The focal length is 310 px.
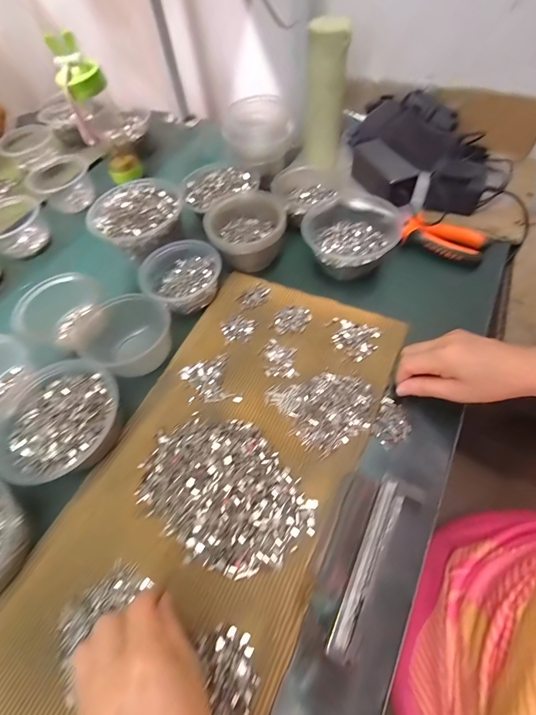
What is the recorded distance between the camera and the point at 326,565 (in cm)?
28.3

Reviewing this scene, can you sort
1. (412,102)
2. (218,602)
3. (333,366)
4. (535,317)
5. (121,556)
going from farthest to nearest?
1. (412,102)
2. (535,317)
3. (333,366)
4. (121,556)
5. (218,602)

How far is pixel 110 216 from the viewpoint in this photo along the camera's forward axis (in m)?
0.463

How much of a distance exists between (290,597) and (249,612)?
0.123 feet

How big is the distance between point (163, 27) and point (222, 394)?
2.486ft

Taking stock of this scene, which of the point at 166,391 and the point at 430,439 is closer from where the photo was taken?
the point at 430,439

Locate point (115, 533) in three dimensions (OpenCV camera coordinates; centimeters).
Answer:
(-15.3, 17.7, 31.2)

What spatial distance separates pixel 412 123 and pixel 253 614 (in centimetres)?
71.9

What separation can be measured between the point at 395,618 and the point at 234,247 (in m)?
0.444

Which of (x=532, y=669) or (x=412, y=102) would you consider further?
(x=412, y=102)

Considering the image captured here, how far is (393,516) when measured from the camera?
27.8 cm

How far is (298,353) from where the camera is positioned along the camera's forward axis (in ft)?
1.302

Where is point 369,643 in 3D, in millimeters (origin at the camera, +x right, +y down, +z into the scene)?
(84, 237, 256)

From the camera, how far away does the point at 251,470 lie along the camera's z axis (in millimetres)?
319

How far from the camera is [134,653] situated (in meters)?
0.211

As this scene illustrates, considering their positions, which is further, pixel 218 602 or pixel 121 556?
pixel 121 556

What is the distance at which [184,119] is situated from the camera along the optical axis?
0.743 m

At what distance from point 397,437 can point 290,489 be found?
131 millimetres

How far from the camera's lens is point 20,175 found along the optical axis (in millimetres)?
689

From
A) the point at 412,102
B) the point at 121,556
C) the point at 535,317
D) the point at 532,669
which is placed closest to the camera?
the point at 532,669

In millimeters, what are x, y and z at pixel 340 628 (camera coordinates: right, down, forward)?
(57, 214, 245)

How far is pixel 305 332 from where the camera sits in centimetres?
41.5

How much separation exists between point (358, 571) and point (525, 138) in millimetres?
706
